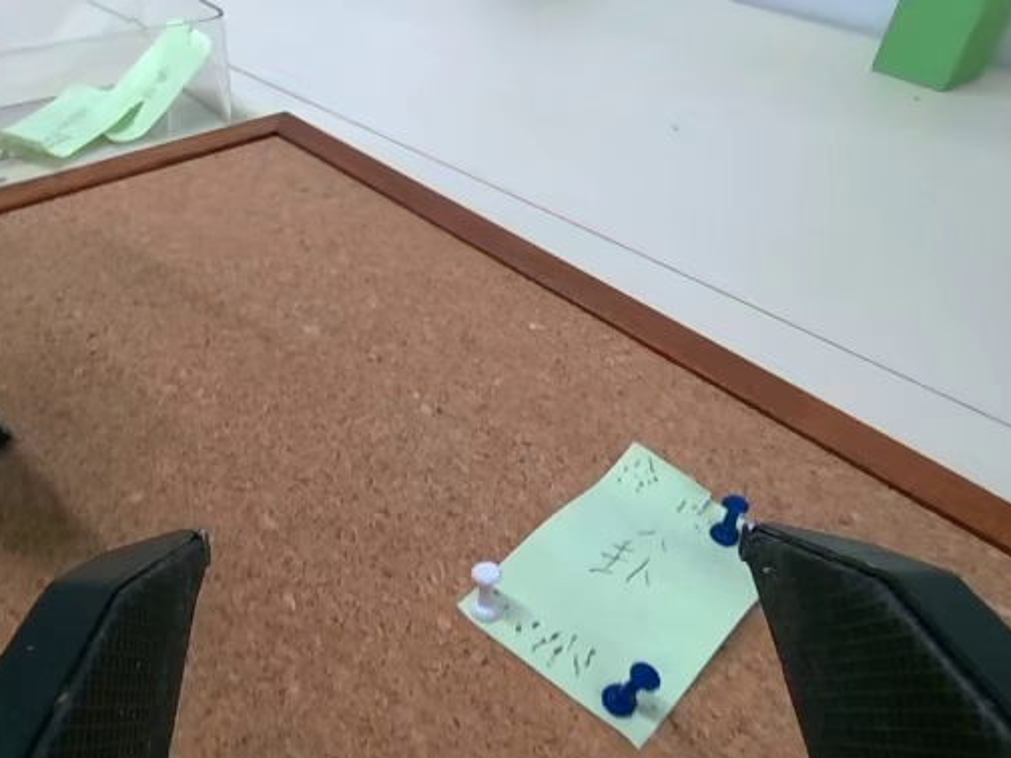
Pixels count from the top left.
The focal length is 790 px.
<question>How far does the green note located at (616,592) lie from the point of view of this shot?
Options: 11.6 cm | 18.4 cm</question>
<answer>18.4 cm</answer>
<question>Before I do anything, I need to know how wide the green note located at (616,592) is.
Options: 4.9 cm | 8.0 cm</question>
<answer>4.9 cm</answer>
